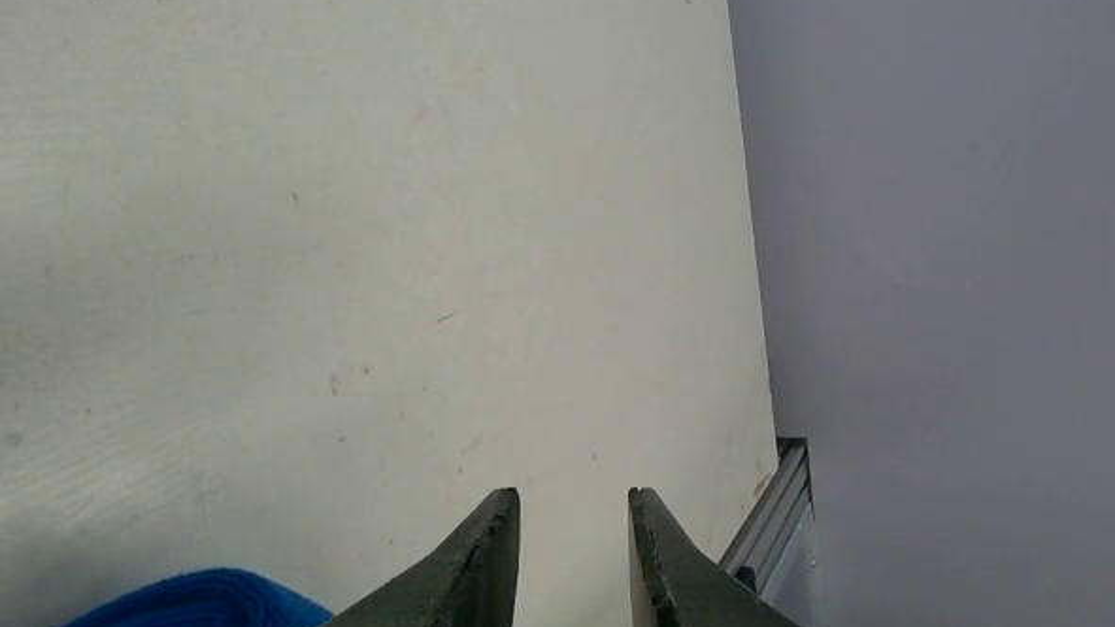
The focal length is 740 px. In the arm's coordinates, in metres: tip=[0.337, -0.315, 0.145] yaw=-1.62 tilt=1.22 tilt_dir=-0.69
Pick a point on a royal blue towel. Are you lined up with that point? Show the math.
Royal blue towel: at (219, 616)
Where the gripper would land if lowered vertically: (193, 453)
Offset right in the image ≈ -0.005 m (measured parallel to the ground, though from here the point appears right of the landing spot)
Offset up in the image ≈ -0.044 m
Image right, in the arm's axes = (cos(yaw), sin(yaw)) = (cos(-1.62), sin(-1.62)) = (-0.049, -0.999)
Image up, in the arm's axes = (-sin(yaw), cos(yaw)) = (0.999, -0.049)
Move = offset right × image right + offset up × image up = -0.005 × (-0.049, -0.999) + (-0.044) × (0.999, -0.049) = (-0.044, 0.007) m
New position = tip + move = (0.337, -0.315) + (-0.044, 0.007) = (0.293, -0.308) m
Length of the move = √((-0.044)² + 0.007²) = 0.045 m
Lined up (within 0.02 m)? 0.045 ≥ 0.02, so no
